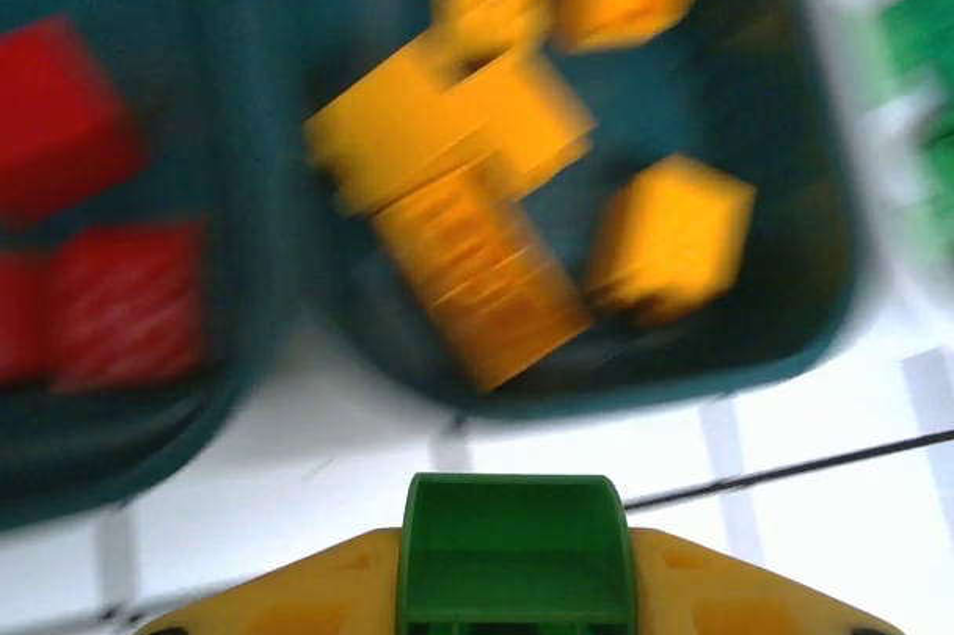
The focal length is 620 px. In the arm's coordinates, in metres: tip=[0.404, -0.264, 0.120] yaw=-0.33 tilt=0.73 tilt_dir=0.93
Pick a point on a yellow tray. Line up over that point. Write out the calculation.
Yellow tray: pixel (818, 289)
Spot straight below the gripper: (508, 563)
Error right in the image: about 0.111 m
Error up in the image: about 0.068 m
Image right, in the arm's axes = (cos(yaw), sin(yaw)) = (cos(-0.33), sin(-0.33)) = (0.946, -0.324)
Image up, in the arm's axes = (-sin(yaw), cos(yaw)) = (0.324, 0.946)
Move = error right * image right + error up * image up = 0.111 * (0.946, -0.324) + 0.068 * (0.324, 0.946) = (0.127, 0.028) m
Goal = tip + move = (0.404, -0.264) + (0.127, 0.028) = (0.531, -0.236) m
Distance to move = sqrt(0.127^2 + 0.028^2) = 0.130 m
Lined up to begin with (within 0.02 m)? 0.130 >= 0.02, so no
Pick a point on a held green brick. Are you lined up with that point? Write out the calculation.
Held green brick: pixel (510, 555)
Spot straight below the gripper: (508, 563)
Error right in the image: about -0.001 m
Error up in the image: about 0.002 m
Image right, in the arm's axes = (cos(yaw), sin(yaw)) = (cos(-0.33), sin(-0.33)) = (0.946, -0.324)
Image up, in the arm's axes = (-sin(yaw), cos(yaw)) = (0.324, 0.946)
Move = error right * image right + error up * image up = -0.001 * (0.946, -0.324) + 0.002 * (0.324, 0.946) = (0.000, 0.002) m
Goal = tip + move = (0.404, -0.264) + (0.000, 0.002) = (0.404, -0.262) m
Distance to move = sqrt(0.000^2 + 0.002^2) = 0.002 m
Lined up (within 0.02 m)? 0.002 < 0.02, so yes
